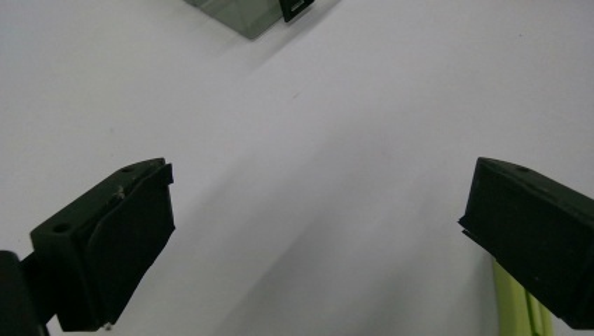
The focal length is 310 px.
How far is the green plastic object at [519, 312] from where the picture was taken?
about 105 mm
